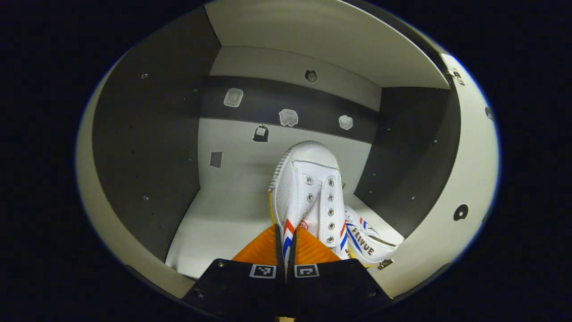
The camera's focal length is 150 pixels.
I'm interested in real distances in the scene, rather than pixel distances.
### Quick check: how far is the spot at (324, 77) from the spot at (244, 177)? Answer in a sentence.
I'd say 35 cm.

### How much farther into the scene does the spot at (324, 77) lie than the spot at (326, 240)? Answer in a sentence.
The spot at (324, 77) sits 16 cm further back.

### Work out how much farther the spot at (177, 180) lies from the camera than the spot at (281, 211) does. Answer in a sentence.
My estimate is 7 cm.

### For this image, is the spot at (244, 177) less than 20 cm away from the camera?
Nope.

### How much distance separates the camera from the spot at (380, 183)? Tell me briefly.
Estimated at 36 cm.

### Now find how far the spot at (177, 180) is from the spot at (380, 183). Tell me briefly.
Estimated: 51 cm.

